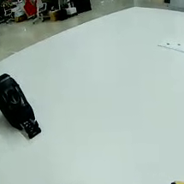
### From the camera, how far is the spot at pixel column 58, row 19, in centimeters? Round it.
About 407 cm

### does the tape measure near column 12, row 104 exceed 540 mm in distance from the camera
No

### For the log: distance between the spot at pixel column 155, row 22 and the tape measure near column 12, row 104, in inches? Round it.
About 27 in

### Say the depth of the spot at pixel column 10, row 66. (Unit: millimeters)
About 539 mm

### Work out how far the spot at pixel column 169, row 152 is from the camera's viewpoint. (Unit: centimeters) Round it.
About 21 cm

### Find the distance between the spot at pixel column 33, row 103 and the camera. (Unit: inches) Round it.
About 14 in

